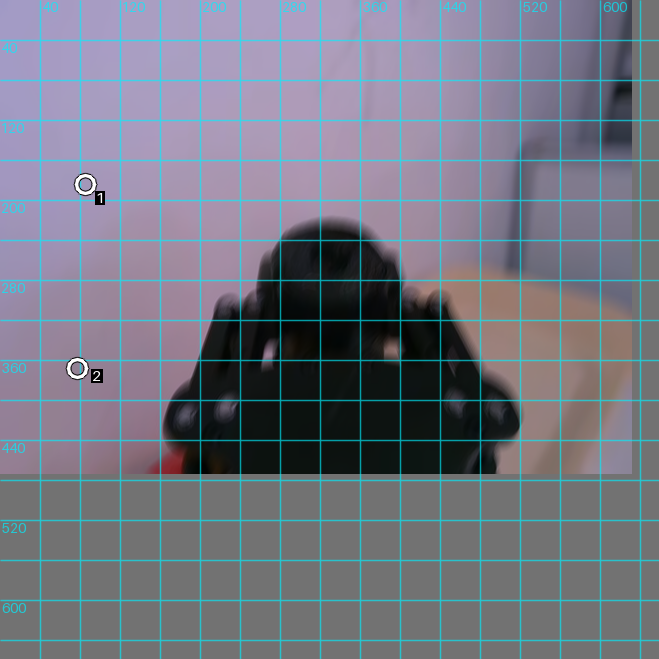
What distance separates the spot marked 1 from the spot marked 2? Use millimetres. Roughly 154 millimeters
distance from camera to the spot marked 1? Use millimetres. Roughly 300 millimeters
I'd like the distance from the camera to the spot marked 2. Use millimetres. Roughly 326 millimeters
